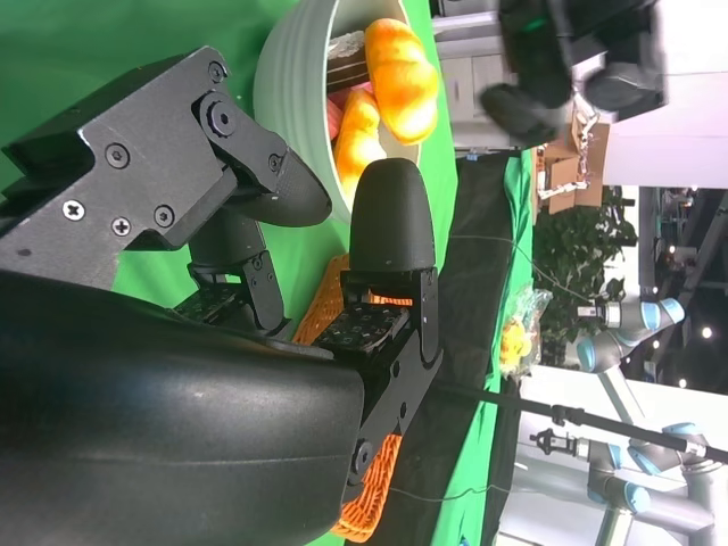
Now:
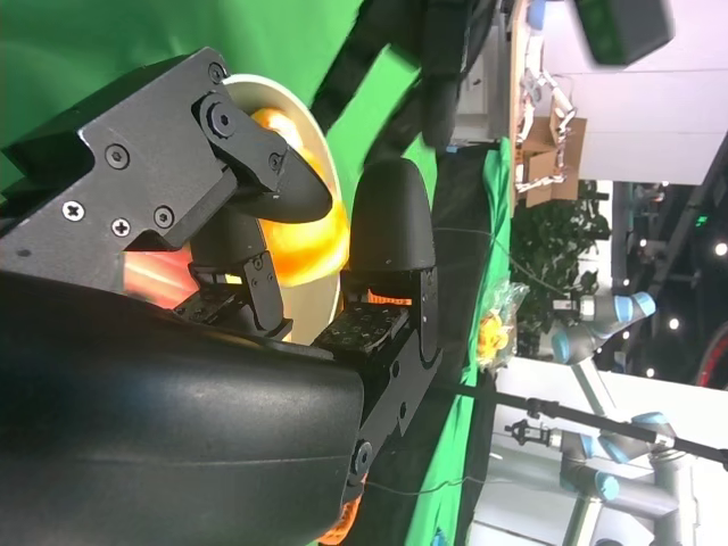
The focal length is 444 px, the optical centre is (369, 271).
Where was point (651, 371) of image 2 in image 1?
[683, 381]
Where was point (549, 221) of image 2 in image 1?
[573, 228]
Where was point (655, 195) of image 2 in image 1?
[684, 200]
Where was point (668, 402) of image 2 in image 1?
[701, 411]
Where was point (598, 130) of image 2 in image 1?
[621, 135]
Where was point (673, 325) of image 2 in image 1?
[706, 334]
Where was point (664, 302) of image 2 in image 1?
[696, 309]
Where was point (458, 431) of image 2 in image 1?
[482, 438]
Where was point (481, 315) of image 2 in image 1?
[504, 322]
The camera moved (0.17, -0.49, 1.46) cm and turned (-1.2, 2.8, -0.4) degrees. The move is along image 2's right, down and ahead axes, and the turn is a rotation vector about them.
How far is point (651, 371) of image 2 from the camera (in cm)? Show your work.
In image 1: (683, 381)
Lens distortion: small
Without the rotation = (683, 381) rotated by (1.2, -2.8, 0.4) degrees = (649, 370)
Parallax in x = 649 - 651 = -2 px, too small to triangulate
Depth ~ 541.7 cm
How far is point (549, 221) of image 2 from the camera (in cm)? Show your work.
In image 1: (573, 228)
Lens distortion: small
Without the rotation = (573, 228) rotated by (1.2, -2.8, 0.4) degrees = (548, 221)
Parallax in x = 548 - 549 = -1 px, too small to triangulate
Depth ~ 439.2 cm
